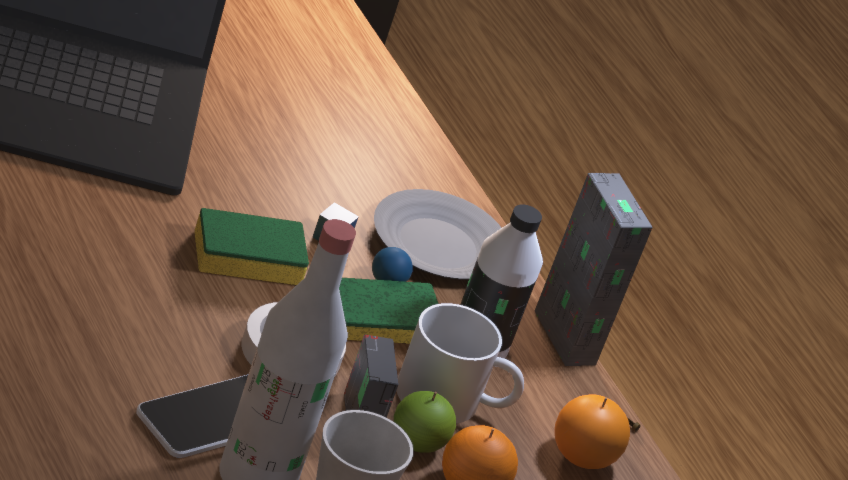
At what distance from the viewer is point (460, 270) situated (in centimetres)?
314.8

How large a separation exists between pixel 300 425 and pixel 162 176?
1.605 feet

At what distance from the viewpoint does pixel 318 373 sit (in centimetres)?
269.5

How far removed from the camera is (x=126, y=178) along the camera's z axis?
3.11m

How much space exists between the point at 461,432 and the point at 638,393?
4.838 feet

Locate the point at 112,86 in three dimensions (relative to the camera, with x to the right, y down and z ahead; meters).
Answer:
(-0.340, -0.167, 3.230)

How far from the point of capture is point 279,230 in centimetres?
307.6

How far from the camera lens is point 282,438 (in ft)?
8.97

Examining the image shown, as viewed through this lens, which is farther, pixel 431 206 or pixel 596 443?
pixel 431 206

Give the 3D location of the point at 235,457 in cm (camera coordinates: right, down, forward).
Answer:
(-17.6, 20.3, 276.8)

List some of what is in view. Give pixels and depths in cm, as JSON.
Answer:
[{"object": "bottle", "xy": [506, 274], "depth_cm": 297.9}]

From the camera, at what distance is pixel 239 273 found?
3040 millimetres

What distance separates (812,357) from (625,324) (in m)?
0.30

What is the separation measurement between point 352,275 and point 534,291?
0.675 ft

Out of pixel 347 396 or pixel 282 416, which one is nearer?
pixel 282 416

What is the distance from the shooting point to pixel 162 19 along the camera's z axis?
329.9 centimetres

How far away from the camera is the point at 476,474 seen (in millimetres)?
2829

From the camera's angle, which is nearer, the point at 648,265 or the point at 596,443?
the point at 596,443
